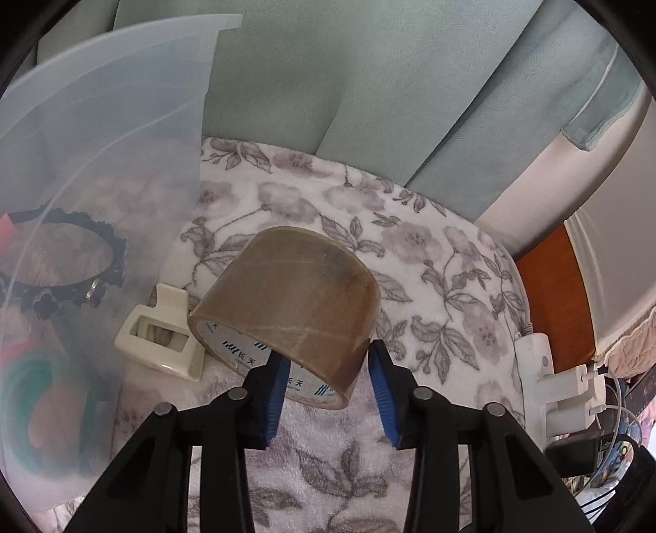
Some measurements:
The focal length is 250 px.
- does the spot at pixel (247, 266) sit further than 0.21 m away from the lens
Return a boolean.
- false
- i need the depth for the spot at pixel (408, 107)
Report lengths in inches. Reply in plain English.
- Relative to the camera, the spot at pixel (408, 107) sits at a depth of 6.6 in.
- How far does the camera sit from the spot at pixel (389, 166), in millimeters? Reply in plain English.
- The distance from the camera to the spot at pixel (389, 166) is 235 mm.
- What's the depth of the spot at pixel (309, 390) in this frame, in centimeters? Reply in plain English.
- The camera is separated from the spot at pixel (309, 390) by 13.2 cm.
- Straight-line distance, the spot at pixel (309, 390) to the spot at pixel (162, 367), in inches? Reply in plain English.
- The distance of the spot at pixel (309, 390) from the spot at pixel (162, 367) is about 3.3 in.
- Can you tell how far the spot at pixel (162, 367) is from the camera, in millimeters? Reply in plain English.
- From the lens, the spot at pixel (162, 367) is about 108 mm away.
